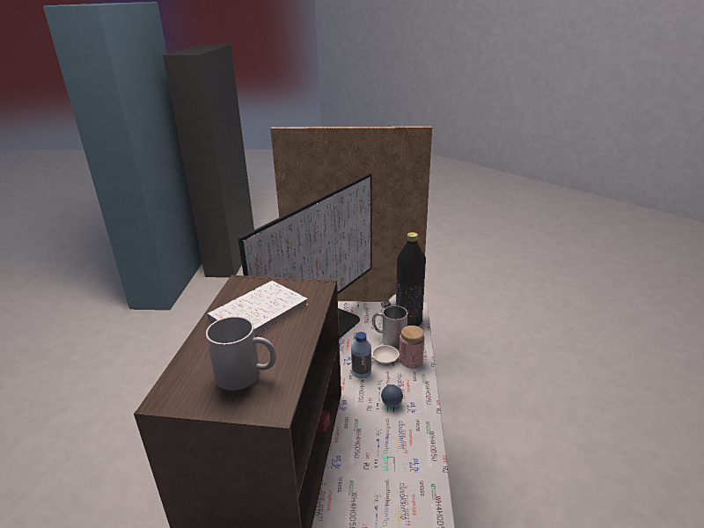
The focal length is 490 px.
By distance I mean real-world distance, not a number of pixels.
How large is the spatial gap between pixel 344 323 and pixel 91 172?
5.646ft

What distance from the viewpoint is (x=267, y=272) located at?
130.4 centimetres

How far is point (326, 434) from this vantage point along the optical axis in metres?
1.205

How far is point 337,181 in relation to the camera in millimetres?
1855

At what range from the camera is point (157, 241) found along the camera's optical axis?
2.737m

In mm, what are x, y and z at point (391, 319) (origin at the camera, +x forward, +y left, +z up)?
(1450, -115, -164)

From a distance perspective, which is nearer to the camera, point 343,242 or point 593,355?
point 343,242

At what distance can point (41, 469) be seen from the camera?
1943 millimetres

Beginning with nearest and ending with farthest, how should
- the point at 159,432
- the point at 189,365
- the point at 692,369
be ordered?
the point at 159,432 → the point at 189,365 → the point at 692,369

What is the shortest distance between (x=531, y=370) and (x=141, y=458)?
177.7cm

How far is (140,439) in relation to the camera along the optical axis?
2064mm

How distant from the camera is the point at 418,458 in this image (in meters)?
1.145

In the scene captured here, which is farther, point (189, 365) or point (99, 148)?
point (99, 148)

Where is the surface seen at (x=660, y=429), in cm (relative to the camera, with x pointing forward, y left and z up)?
(205.2, -127.9, -68.8)

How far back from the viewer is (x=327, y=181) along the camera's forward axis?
185.8 cm

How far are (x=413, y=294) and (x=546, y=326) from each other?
58.03 inches

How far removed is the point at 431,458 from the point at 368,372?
12.41 inches
